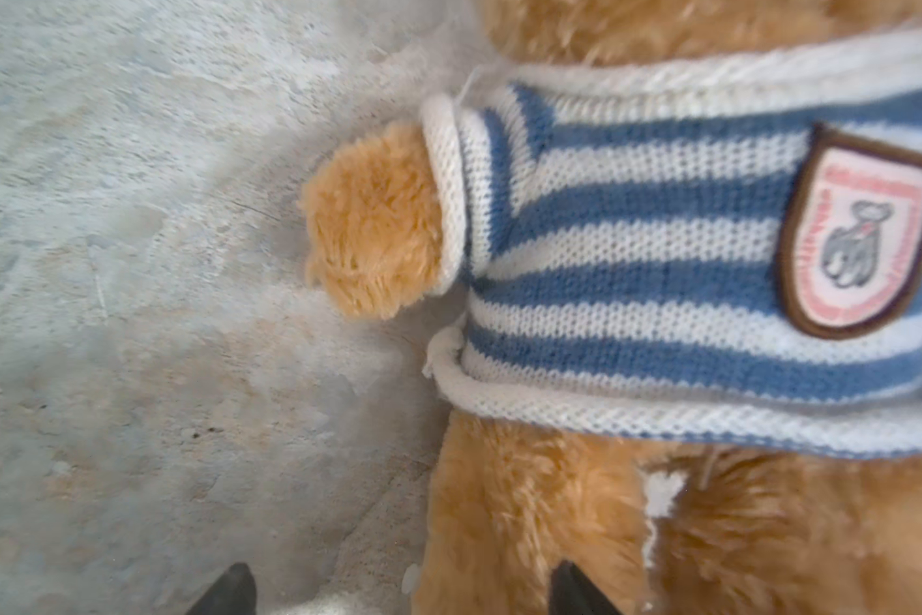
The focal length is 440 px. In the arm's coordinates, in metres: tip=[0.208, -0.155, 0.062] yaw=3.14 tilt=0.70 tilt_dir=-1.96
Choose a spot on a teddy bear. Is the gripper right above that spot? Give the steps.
Teddy bear: pixel (723, 193)
Spot straight below the gripper: (342, 526)
Offset right in the picture ≈ 0.057 m
Offset up in the picture ≈ 0.073 m
Picture right, in the arm's axes = (cos(yaw), sin(yaw)) = (cos(3.14), sin(3.14)) = (-1.000, 0.002)
Picture up, in the arm's axes = (-sin(yaw), cos(yaw)) = (-0.002, -1.000)
Move = offset right × picture right + offset up × picture up = 0.057 × (-1.000, 0.002) + 0.073 × (-0.002, -1.000) = (-0.057, -0.073) m
Target = tip + move = (0.208, -0.155) + (-0.057, -0.073) = (0.151, -0.228) m
Distance to move = √((-0.057)² + (-0.073)²) = 0.093 m
Lined up (within 0.02 m)? 0.093 ≥ 0.02, so no
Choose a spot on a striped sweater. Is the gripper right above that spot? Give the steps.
Striped sweater: pixel (619, 182)
Spot straight below the gripper: (342, 526)
Offset right in the picture ≈ 0.042 m
Offset up in the picture ≈ 0.079 m
Picture right, in the arm's axes = (cos(yaw), sin(yaw)) = (cos(3.14), sin(3.14)) = (-1.000, 0.002)
Picture up, in the arm's axes = (-sin(yaw), cos(yaw)) = (-0.002, -1.000)
Move = offset right × picture right + offset up × picture up = 0.042 × (-1.000, 0.002) + 0.079 × (-0.002, -1.000) = (-0.042, -0.079) m
Target = tip + move = (0.208, -0.155) + (-0.042, -0.079) = (0.166, -0.234) m
Distance to move = √((-0.042)² + (-0.079)²) = 0.089 m
Lined up (within 0.02 m)? 0.089 ≥ 0.02, so no
